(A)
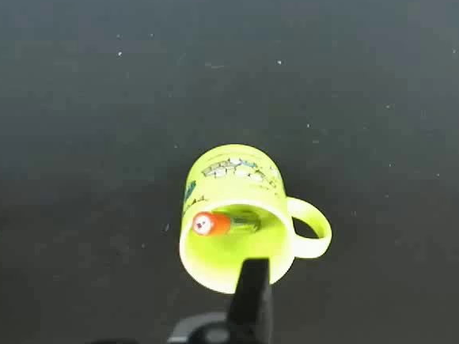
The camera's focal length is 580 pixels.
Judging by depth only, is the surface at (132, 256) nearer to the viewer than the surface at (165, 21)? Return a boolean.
false

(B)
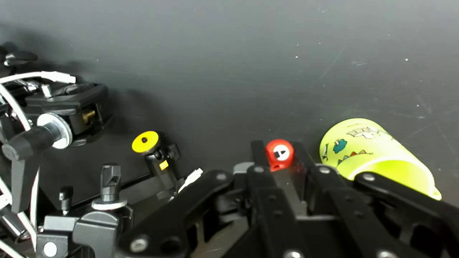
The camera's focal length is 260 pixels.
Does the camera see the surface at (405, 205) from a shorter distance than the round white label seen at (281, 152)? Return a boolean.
true

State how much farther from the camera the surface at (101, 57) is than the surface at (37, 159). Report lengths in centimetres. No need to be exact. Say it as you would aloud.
nine centimetres

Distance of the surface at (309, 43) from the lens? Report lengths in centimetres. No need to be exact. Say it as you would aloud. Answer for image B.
twenty-nine centimetres

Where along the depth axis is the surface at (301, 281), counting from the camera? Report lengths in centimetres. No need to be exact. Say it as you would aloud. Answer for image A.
fifty-seven centimetres

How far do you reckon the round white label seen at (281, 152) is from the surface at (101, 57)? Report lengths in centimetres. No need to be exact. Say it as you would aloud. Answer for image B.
twenty-six centimetres

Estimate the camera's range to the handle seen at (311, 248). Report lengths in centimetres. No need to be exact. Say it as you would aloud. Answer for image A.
forty-six centimetres

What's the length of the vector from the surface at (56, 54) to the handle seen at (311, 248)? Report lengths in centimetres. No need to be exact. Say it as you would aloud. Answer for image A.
twenty-four centimetres

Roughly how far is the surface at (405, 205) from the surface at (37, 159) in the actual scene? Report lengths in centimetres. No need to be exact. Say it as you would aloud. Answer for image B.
twenty-seven centimetres

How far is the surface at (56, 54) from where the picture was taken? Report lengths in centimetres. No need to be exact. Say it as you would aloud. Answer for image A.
forty-six centimetres

